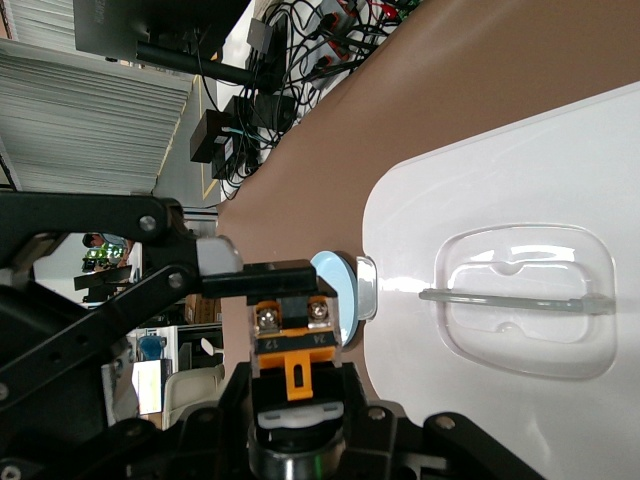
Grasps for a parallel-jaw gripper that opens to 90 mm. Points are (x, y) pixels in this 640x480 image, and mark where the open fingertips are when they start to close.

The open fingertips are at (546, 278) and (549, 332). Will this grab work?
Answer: Yes

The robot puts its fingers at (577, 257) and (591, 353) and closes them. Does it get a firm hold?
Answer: Yes

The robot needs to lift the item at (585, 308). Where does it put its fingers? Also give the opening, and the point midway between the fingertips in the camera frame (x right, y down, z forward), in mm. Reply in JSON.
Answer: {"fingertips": [[546, 264], [555, 345]], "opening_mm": 49, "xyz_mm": [138, 38, 232]}

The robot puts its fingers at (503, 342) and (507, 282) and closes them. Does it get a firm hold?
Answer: No

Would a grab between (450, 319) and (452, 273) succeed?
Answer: Yes

